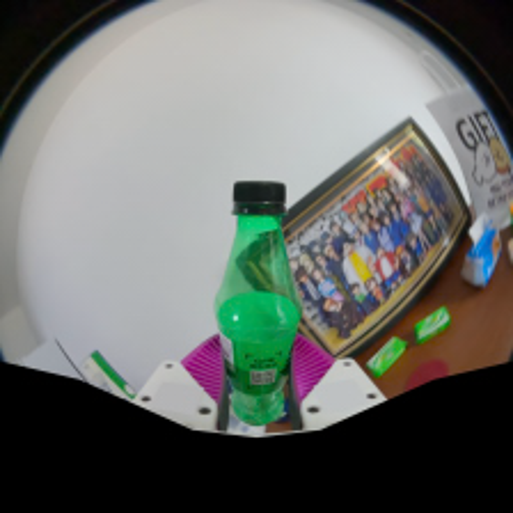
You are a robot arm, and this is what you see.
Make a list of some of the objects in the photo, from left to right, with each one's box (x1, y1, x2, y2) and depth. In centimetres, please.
framed group photo: [284, 119, 469, 357]; 37.3 cm
green small packet: [366, 337, 408, 378]; 29.2 cm

